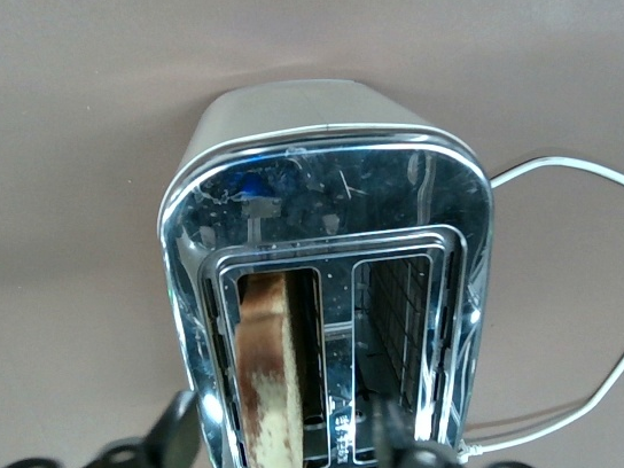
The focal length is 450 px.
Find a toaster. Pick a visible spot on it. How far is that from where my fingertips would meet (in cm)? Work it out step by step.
Where the fingertips would meet: pixel (290, 413), depth: about 16.4 cm
Toaster: pixel (314, 180), depth: about 17.7 cm
Ahead = object depth - fingertip depth = 17.7 - 16.4 = 1.3 cm
Right of the fingertips: about 0.9 cm
Down from the fingertips: about -8.8 cm
Total distance = sqrt(ahead^2 + right^2 + down^2) = sqrt(1.3^2 + 0.9^2 + (-8.8)^2) = 8.9 cm
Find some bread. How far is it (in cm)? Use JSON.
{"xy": [266, 335], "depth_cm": 18.3}
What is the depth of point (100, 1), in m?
0.289
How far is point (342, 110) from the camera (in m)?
0.211
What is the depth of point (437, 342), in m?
0.232
